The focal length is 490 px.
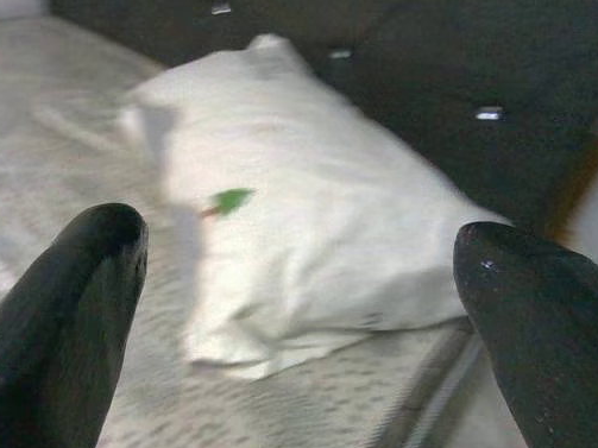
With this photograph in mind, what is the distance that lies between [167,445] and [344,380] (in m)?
0.183

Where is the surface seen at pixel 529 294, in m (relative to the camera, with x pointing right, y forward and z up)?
(0.036, 0.078, -0.011)

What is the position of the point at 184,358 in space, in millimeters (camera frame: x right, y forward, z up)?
(-116, 489, -136)

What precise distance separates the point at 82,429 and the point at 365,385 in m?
0.462

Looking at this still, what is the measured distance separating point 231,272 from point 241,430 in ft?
0.471

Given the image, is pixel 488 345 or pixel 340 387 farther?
pixel 340 387

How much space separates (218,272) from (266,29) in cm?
56.4

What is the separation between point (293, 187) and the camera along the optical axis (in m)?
0.512

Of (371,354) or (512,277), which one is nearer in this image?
(512,277)

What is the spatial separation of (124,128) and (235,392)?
539 mm

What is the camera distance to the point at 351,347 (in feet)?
1.759

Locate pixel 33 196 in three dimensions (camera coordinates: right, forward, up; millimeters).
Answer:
(-372, 656, 38)

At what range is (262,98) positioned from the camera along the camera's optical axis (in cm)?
62.3

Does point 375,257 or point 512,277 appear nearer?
point 512,277

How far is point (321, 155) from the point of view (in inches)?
21.40

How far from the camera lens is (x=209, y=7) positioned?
0.918 metres

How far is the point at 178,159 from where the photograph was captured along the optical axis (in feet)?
1.934

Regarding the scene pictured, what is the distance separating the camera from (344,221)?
1.615ft

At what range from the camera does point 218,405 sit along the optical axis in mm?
456

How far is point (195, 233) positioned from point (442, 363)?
1.028 ft

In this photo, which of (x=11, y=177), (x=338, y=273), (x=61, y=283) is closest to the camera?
(x=61, y=283)

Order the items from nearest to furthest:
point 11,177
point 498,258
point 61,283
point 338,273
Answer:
1. point 61,283
2. point 498,258
3. point 338,273
4. point 11,177

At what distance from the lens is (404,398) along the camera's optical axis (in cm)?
50.5
